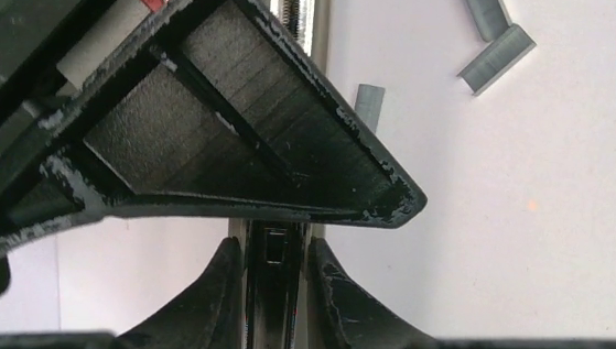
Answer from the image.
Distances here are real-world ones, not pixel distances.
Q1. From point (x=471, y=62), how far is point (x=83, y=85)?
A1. 18.8 cm

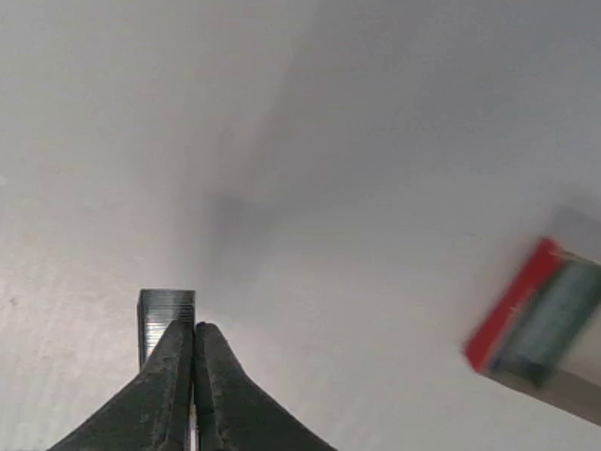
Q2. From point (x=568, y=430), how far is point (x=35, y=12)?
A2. 17.9 cm

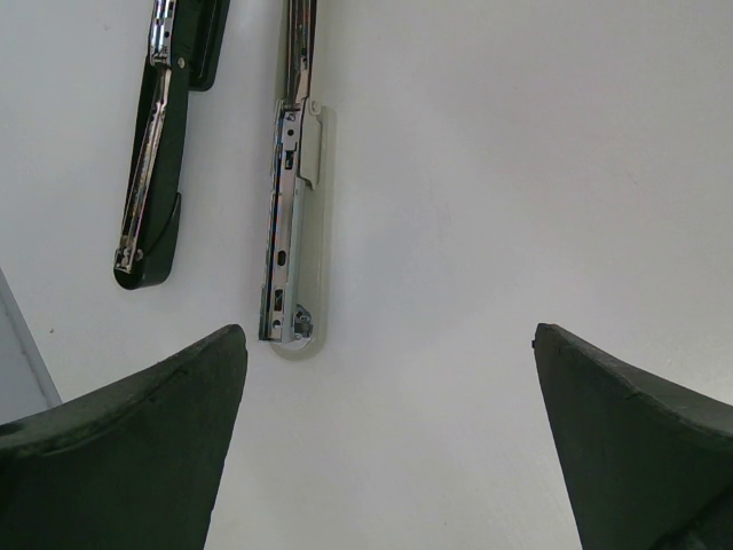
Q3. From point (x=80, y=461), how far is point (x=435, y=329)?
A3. 22.1 cm

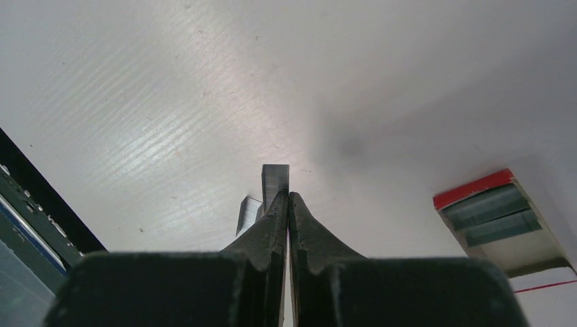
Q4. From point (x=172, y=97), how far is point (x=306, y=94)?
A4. 8.8 cm

